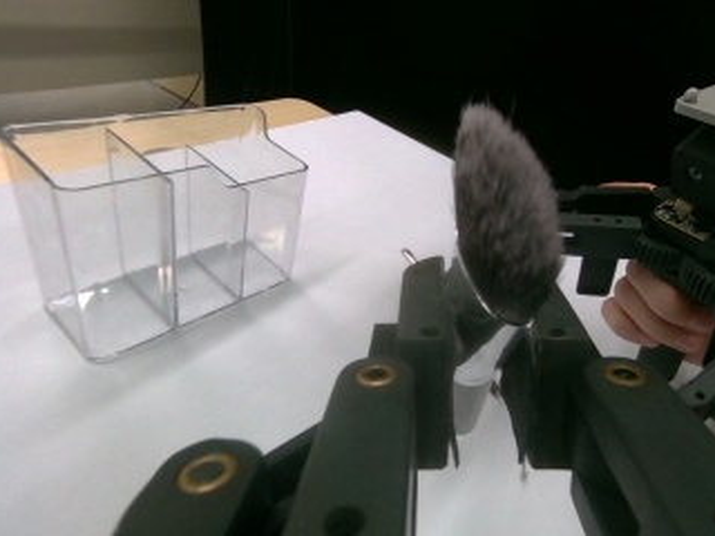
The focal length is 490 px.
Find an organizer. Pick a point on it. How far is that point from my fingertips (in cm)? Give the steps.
Where the fingertips would meet: pixel (468, 300), depth ~ 11.4 cm
Organizer: pixel (159, 195), depth ~ 21.5 cm
Forward = object depth - fingertip depth = 21.5 - 11.4 = 10.1 cm
Right of the fingertips ~ -12.9 cm
Down from the fingertips ~ -4.0 cm
Straight-line distance = sqrt(forward**2 + right**2 + down**2) = sqrt(10.1**2 + (-12.9)**2 + (-4.0)**2) = 16.9 cm
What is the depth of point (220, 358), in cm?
26.5
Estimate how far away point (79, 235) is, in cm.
19.8
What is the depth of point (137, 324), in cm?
24.8
